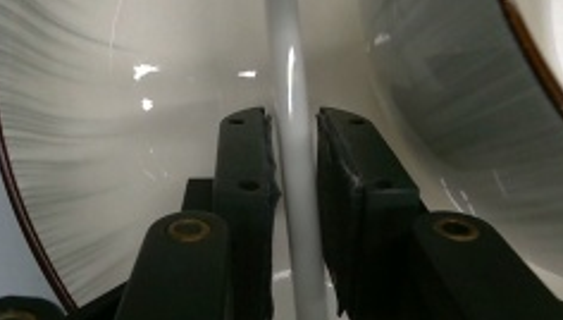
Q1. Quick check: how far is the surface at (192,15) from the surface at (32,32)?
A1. Approximately 40 mm.

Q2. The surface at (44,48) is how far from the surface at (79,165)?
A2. Approximately 23 mm.

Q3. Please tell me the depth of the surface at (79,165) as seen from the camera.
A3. Approximately 99 mm.

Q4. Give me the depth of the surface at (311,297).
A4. Approximately 93 mm.

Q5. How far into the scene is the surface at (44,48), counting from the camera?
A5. Approximately 97 mm.

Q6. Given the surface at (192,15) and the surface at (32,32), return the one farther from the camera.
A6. The surface at (192,15).

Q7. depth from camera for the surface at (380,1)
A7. Approximately 89 mm.

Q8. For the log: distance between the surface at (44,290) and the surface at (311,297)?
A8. Approximately 56 mm.

